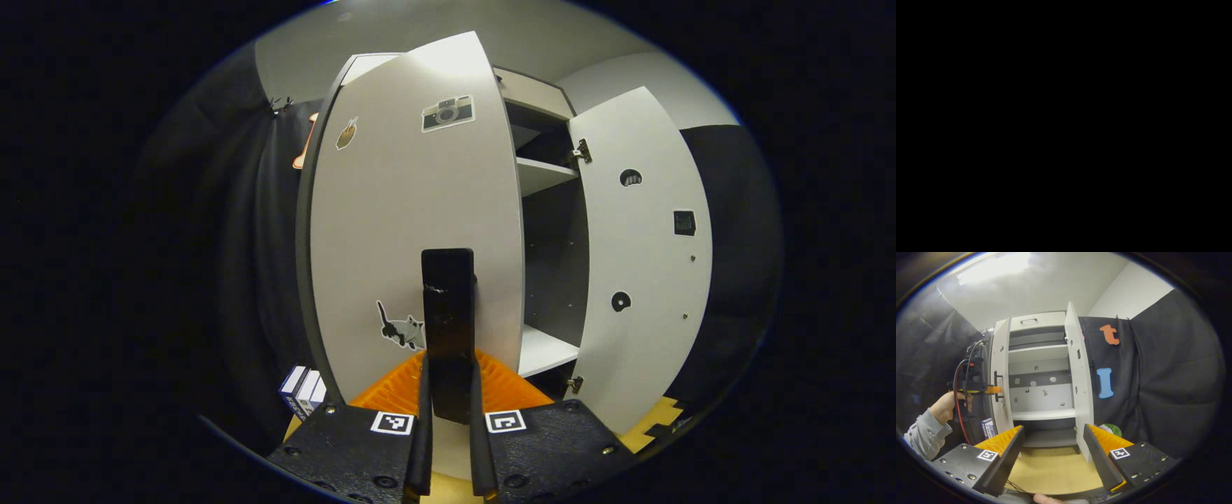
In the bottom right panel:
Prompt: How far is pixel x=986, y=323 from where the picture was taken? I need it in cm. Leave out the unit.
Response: 160.7

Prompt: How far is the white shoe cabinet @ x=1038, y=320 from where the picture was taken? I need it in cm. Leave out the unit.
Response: 58.9

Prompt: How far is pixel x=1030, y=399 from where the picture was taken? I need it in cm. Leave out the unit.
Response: 78.4

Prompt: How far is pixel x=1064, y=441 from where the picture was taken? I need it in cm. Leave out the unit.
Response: 60.6

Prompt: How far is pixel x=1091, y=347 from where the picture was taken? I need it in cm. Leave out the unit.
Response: 89.5

